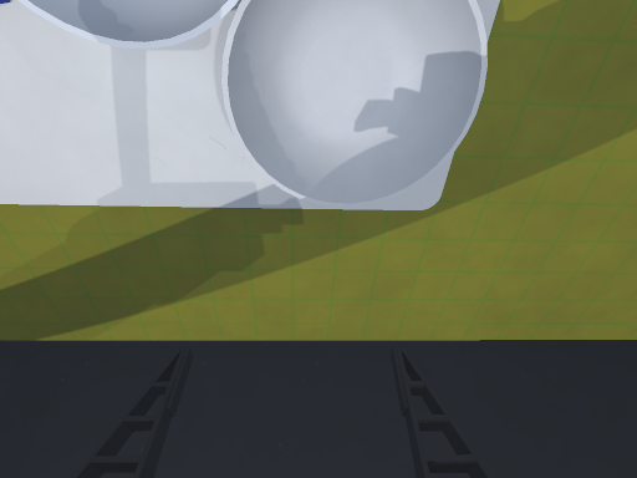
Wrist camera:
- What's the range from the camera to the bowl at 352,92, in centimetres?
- The camera is separated from the bowl at 352,92 by 22.3 cm.
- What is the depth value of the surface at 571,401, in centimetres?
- The camera sees the surface at 571,401 at a depth of 53.8 cm.
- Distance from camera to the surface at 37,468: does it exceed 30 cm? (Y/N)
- Y
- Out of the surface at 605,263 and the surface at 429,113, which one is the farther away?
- Between the surface at 605,263 and the surface at 429,113, the more distant from the lens is the surface at 605,263.
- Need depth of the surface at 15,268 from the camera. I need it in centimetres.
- In this image, the depth of the surface at 15,268 is roughly 31.5 cm.
